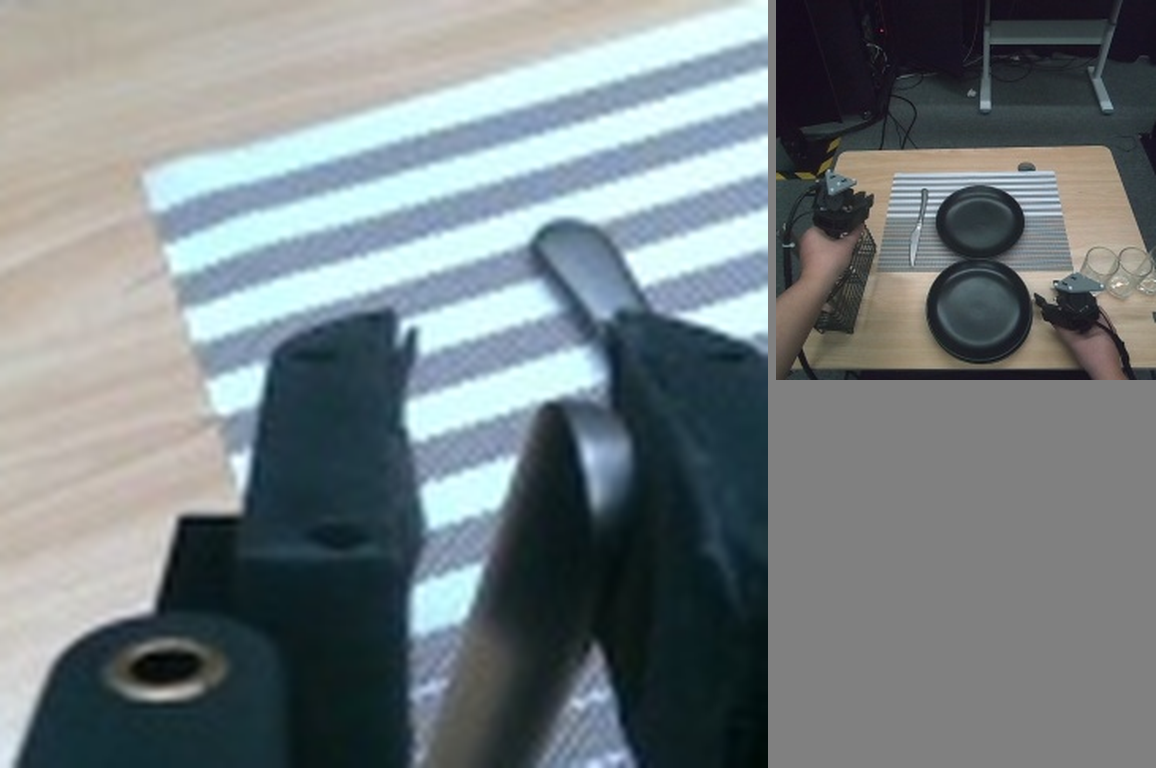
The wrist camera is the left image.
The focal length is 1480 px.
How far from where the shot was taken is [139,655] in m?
0.07

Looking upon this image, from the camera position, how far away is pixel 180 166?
1.265 ft

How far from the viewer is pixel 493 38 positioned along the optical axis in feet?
1.33

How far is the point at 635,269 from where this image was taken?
13.93 inches

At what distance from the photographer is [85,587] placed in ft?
1.03

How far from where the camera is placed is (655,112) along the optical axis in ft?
1.26

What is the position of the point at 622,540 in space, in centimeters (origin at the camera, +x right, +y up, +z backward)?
(1.5, -1.0, -9.1)

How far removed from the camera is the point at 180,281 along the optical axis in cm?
36.3

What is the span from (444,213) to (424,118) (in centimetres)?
3.5

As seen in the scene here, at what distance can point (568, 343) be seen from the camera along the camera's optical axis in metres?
0.34

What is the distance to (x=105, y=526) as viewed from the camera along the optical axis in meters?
0.32

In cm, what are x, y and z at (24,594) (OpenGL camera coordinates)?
(-7.7, -4.5, -31.4)

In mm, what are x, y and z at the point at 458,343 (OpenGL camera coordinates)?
(17, 10, -345)
